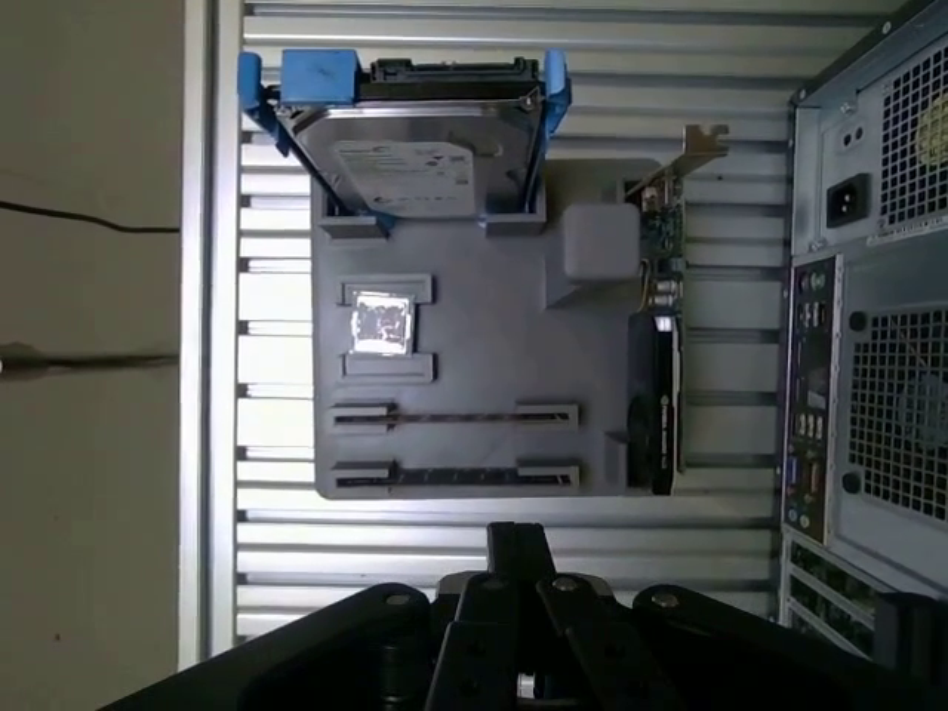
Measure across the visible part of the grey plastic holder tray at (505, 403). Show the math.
Actual span: about 16.5 cm
Edge pixels: (482, 225), (482, 496)
Span in the image = 496 - 225 = 271 px
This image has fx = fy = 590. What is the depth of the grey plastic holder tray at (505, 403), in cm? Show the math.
Depth = focal length * actual span / span in the image = 590 * 16.5 / 271 = 35.9 cm
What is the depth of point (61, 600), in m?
1.196
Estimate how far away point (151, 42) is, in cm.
115.5
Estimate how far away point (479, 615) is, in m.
0.100
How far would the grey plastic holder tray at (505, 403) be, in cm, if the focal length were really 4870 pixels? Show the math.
Depth = focal length * actual span / span in the image = 4870 * 16.5 / 271 = 296.5 cm
